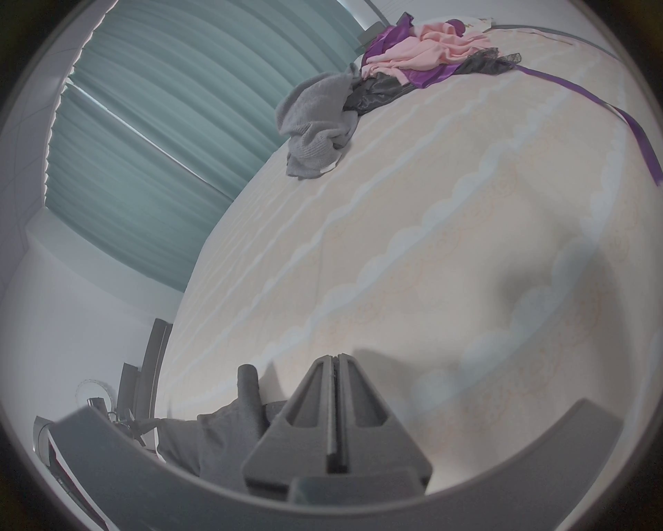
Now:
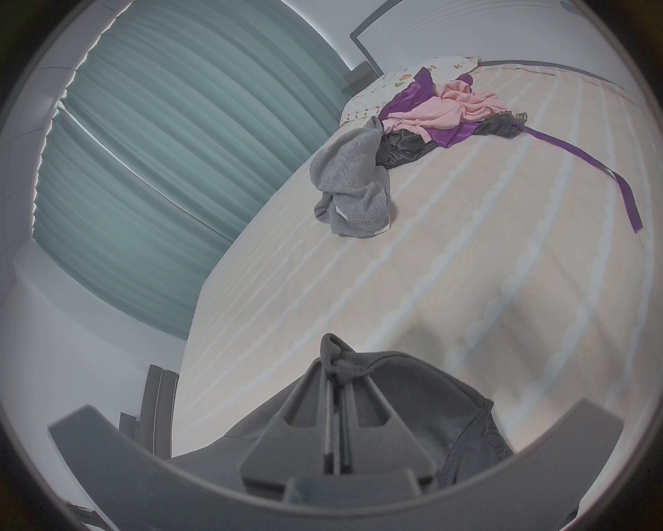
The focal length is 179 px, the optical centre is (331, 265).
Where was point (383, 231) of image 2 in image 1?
[329, 169]
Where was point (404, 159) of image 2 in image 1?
[377, 102]
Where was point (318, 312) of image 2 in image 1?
[258, 249]
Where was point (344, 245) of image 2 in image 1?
[296, 187]
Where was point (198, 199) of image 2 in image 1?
[203, 157]
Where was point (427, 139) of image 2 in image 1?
[403, 81]
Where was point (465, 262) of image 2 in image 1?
[389, 188]
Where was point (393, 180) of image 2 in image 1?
[361, 123]
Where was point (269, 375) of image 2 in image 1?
[216, 309]
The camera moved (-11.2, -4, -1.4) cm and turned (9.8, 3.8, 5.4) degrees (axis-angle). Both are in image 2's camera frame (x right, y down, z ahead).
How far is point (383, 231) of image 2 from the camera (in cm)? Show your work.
Match in image 1: (329, 169)
Lens distortion: too large to triangulate
Depth by eye ~ 26.8 cm
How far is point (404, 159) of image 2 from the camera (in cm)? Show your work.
Match in image 1: (377, 102)
Lens distortion: too large to triangulate
Depth by eye ~ 32.1 cm
